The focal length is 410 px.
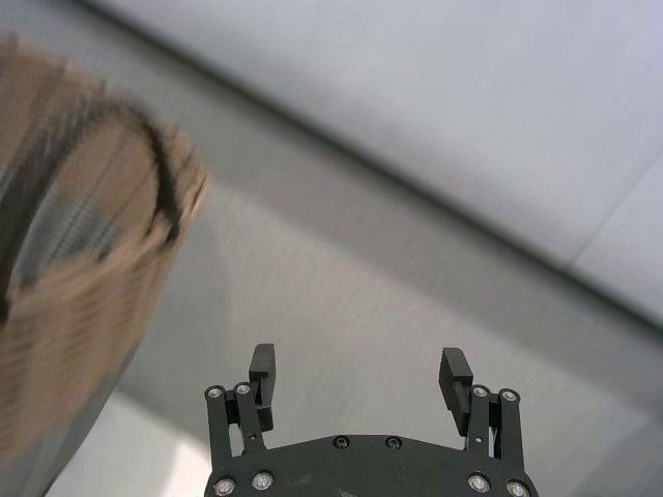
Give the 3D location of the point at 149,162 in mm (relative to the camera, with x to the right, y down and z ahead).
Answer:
(-198, -97, 443)

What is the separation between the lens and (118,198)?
0.445 m

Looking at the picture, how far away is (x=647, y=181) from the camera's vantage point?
50.8 centimetres

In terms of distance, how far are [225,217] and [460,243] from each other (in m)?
0.330

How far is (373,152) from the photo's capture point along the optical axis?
1.693 feet

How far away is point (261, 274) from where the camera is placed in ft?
1.957

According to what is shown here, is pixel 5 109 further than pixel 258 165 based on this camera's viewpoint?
No

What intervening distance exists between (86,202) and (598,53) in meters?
0.601

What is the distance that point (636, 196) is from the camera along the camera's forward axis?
51.4cm

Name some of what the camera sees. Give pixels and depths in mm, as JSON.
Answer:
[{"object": "basket", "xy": [73, 280], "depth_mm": 197}]

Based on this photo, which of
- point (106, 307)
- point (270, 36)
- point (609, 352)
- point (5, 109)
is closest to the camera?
point (106, 307)

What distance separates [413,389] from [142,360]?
43.5cm

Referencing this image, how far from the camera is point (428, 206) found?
554 millimetres

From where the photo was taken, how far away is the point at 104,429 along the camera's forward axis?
18.10 inches

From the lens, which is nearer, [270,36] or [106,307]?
[106,307]

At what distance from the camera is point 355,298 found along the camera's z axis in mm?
601

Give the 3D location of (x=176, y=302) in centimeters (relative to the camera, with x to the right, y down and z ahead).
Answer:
(-23.4, 7.9, 61.6)

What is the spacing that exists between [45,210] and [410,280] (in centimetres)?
45.9
